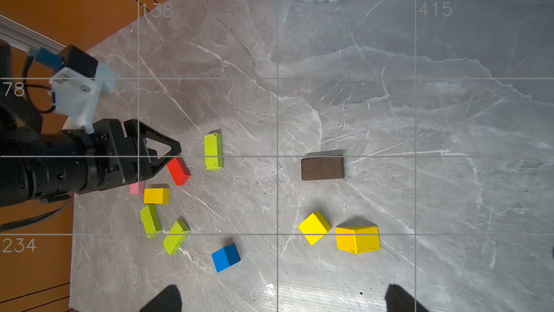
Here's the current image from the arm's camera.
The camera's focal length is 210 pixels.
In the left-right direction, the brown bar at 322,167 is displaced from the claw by 6 cm right.
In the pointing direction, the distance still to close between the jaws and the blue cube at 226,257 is 18 cm.
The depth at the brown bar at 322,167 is 30 cm.
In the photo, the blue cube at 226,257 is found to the left of the gripper.
